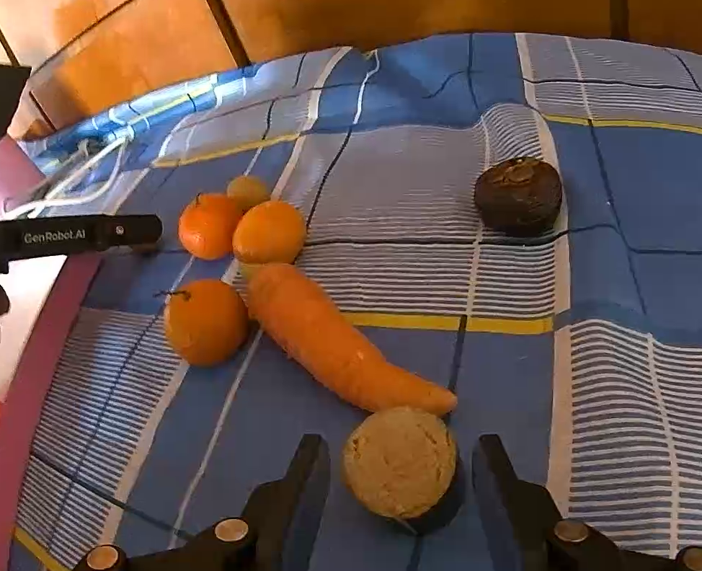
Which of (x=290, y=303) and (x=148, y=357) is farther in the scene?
(x=148, y=357)

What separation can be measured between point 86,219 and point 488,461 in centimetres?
21.0

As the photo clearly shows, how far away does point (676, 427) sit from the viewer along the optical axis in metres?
0.111

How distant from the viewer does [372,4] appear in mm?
366

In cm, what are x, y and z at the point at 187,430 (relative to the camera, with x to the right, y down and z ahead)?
(-7.4, 6.2, 18.1)

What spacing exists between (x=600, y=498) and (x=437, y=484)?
5.1 cm

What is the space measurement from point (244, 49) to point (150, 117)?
6.19 inches

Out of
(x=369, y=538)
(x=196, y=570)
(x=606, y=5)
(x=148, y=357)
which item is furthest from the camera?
(x=606, y=5)

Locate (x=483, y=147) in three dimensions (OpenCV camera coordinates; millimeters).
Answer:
(76, -83, 245)

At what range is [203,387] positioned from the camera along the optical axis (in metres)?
0.195

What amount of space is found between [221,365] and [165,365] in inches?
1.50

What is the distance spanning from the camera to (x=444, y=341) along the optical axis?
172 mm

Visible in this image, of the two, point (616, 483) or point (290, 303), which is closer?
point (616, 483)

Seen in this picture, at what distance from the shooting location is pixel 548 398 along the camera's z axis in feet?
0.454

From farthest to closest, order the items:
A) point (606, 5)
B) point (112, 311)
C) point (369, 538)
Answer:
point (606, 5) > point (112, 311) > point (369, 538)

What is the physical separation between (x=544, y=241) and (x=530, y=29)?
0.282m

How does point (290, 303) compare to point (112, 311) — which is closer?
point (290, 303)

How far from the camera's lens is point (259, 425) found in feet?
0.563

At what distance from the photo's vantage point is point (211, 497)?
15.4cm

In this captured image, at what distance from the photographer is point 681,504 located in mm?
91

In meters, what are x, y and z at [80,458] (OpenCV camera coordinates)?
(-0.144, 0.085, 0.187)

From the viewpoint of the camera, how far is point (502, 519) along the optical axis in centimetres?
7.8

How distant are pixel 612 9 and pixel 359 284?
1.166ft
